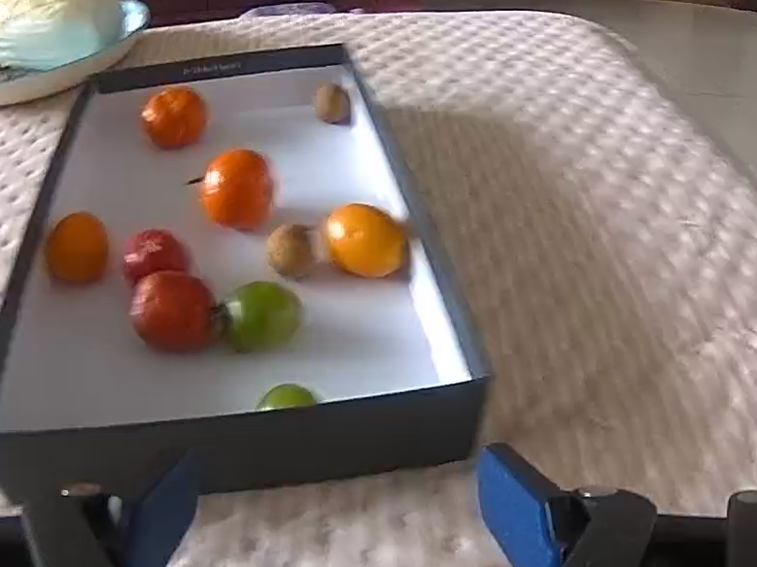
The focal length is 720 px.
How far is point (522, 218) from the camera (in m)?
0.371
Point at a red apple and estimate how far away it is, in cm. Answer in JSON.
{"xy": [156, 249], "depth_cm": 30.9}
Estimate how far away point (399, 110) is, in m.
0.476
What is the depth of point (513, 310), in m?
0.315
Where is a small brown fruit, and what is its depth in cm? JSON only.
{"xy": [291, 252], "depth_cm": 32.0}
